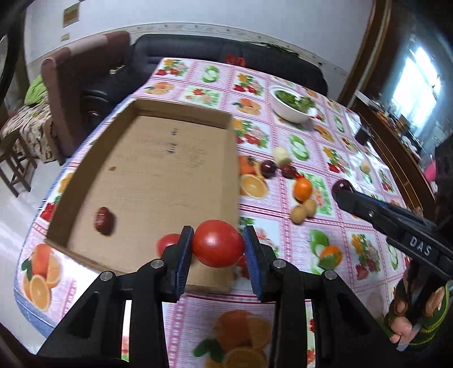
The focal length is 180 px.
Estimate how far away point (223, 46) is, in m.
1.11
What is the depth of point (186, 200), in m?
0.22
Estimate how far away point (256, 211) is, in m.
0.24
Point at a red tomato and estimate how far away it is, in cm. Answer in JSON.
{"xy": [217, 244], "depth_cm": 10.2}
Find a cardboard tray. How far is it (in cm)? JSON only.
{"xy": [162, 166], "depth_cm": 24.7}
